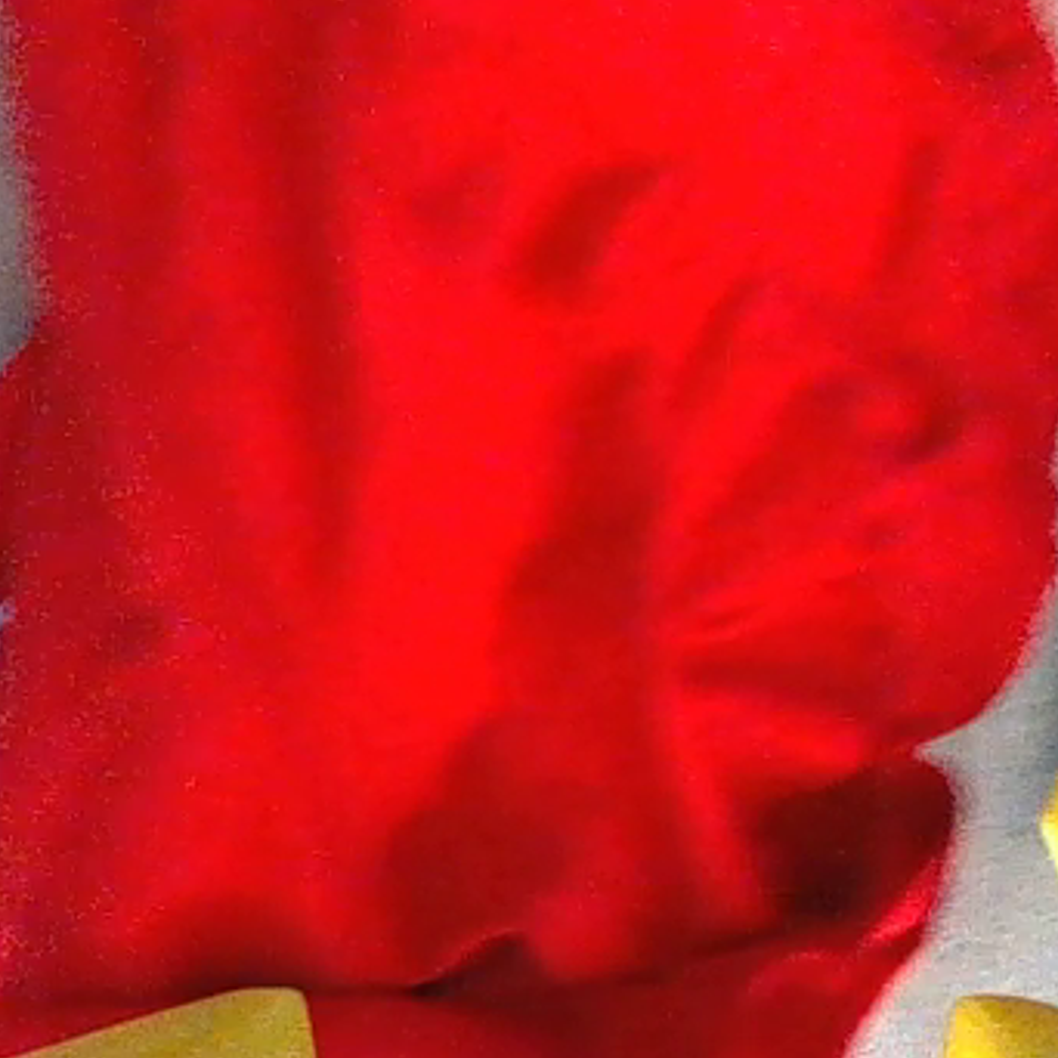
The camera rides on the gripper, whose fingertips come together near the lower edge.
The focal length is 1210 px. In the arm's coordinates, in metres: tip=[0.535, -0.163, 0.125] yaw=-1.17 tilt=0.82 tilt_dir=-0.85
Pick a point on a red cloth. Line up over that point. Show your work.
Red cloth: at (502, 502)
Going straight down, the gripper lands at: (179, 787)
Offset right in the image ≈ 0.056 m
Offset up in the image ≈ 0.028 m
Image right, in the arm's axes = (cos(yaw), sin(yaw)) = (cos(-1.17), sin(-1.17)) = (0.390, -0.921)
Image up, in the arm's axes = (-sin(yaw), cos(yaw)) = (0.921, 0.390)
Move = offset right × image right + offset up × image up = 0.056 × (0.390, -0.921) + 0.028 × (0.921, 0.390) = (0.048, -0.041) m
New position = tip + move = (0.535, -0.163) + (0.048, -0.041) = (0.583, -0.204) m
Length of the move = √(0.048² + (-0.041)²) = 0.063 m
Lined up before moving (within 0.02 m)? 0.063 ≥ 0.02, so no
